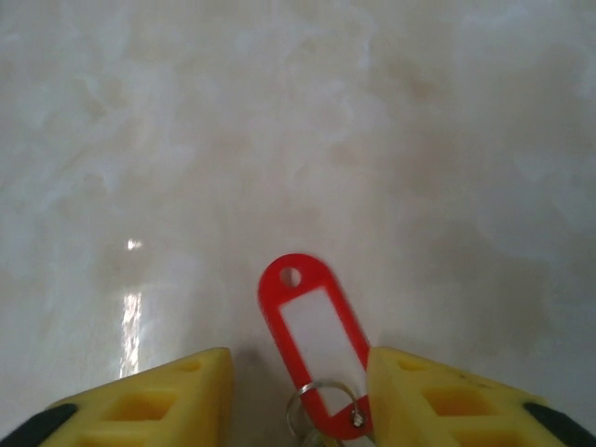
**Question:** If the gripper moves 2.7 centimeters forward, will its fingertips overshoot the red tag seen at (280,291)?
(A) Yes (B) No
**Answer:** A

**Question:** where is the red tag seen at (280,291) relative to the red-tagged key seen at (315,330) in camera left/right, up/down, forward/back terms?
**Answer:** Left 0.9 centimeters, up 1.0 centimeters, forward 0.3 centimeters.

